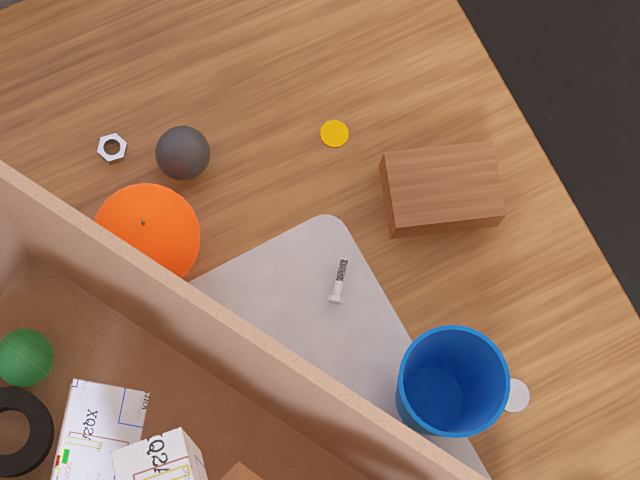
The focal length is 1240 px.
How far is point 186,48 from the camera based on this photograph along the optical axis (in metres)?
0.94

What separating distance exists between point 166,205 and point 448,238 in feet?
0.70

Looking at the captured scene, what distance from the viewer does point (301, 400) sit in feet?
2.41

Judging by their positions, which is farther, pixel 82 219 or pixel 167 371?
pixel 167 371

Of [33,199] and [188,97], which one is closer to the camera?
[33,199]

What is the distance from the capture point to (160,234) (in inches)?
32.60

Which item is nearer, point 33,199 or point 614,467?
point 33,199

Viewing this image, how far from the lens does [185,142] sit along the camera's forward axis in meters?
0.88

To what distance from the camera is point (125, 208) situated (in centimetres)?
83.2

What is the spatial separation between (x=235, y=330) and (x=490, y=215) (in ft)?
0.95

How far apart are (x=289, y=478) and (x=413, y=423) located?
0.10 m

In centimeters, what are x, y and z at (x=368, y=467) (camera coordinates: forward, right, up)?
(81.6, 3.2, -15.0)

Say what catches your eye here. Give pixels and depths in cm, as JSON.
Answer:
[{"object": "cup", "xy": [452, 383], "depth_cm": 88.2}, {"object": "ball", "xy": [25, 357], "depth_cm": 82.5}]

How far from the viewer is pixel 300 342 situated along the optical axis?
885 millimetres

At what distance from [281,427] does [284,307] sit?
8.6 centimetres

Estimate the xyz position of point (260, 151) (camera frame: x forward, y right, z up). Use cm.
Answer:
(92.0, -4.4, 6.6)

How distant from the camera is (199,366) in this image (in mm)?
872

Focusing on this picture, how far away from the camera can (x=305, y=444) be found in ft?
2.83
